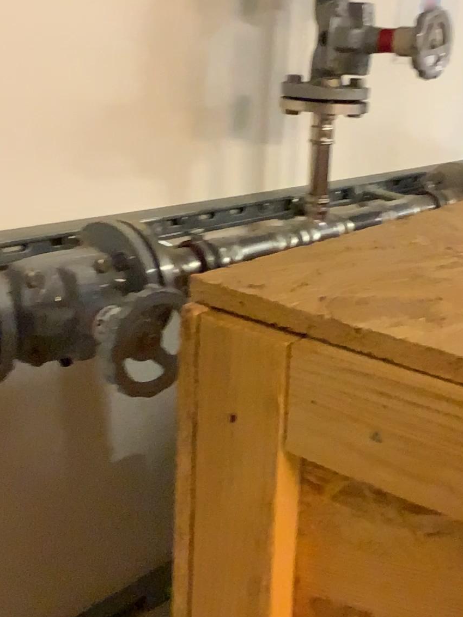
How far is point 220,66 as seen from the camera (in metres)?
1.42

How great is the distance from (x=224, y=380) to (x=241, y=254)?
858 mm

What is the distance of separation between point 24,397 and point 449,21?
1.29 m

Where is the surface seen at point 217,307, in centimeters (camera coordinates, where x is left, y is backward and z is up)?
(1, -46, 0)

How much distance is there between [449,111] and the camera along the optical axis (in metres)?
1.99

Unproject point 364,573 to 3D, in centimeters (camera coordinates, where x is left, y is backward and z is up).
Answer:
(-7, -45, -14)

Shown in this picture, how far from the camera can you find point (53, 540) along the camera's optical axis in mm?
1424

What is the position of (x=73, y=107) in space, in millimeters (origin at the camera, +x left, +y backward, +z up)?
(220, -1233, 281)

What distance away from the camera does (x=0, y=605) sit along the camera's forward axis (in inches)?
54.1

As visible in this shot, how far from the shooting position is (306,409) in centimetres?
43

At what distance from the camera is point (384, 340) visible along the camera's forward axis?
1.32 feet

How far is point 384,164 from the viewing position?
183 centimetres

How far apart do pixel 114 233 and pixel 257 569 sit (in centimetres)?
69

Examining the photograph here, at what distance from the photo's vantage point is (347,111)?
1.43 m

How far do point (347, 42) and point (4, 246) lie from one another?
63cm

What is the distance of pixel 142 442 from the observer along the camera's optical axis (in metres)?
1.50

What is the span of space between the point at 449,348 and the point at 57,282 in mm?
668
